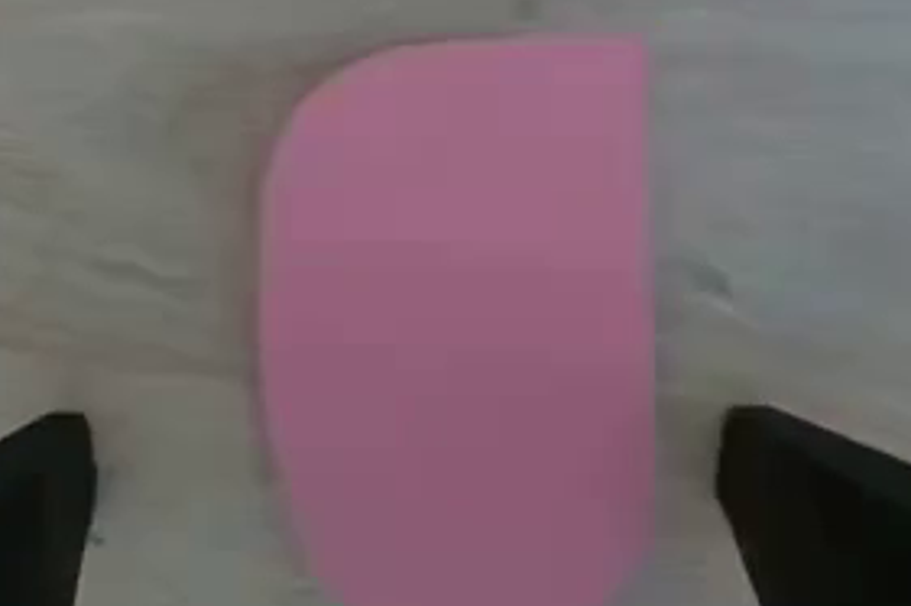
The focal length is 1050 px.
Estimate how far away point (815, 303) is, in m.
0.09
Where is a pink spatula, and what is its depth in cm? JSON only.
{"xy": [455, 371], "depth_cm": 9.3}
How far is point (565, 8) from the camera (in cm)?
8.5
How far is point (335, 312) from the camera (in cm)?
9.2
